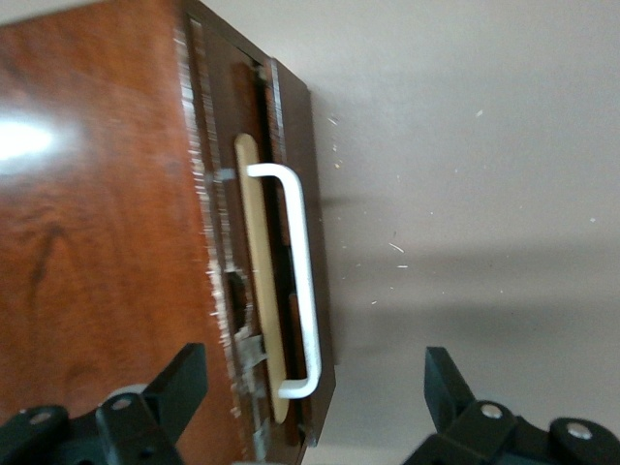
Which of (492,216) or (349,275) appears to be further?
(349,275)

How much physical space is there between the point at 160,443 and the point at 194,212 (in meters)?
0.129

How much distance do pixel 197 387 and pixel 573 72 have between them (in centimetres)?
38.1

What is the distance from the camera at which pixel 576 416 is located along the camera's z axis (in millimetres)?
378

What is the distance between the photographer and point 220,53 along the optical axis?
0.696 ft

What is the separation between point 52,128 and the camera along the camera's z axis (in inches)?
8.21

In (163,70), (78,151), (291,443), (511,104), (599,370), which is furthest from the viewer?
(599,370)

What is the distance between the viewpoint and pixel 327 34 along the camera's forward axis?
1.186 feet

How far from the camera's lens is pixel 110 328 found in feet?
0.741

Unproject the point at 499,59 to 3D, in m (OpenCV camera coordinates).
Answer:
(0.167, -0.159, 0.333)

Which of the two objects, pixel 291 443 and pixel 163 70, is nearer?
pixel 163 70

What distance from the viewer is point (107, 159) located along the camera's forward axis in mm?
204

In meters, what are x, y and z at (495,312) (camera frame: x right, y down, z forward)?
(0.184, 0.076, 0.376)

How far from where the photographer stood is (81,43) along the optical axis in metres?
0.195

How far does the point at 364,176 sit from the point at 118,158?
0.238m

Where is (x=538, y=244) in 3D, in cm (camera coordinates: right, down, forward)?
(21.5, 0.8, 35.5)

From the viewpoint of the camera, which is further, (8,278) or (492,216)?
(492,216)

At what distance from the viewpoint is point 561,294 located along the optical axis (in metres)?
0.359

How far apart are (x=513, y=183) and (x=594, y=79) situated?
105 mm

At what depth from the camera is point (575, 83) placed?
1.062ft

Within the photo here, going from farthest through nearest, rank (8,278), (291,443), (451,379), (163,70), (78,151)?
(291,443), (8,278), (78,151), (163,70), (451,379)

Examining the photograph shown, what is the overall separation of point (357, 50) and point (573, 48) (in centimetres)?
18.5

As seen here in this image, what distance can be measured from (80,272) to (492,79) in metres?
0.362
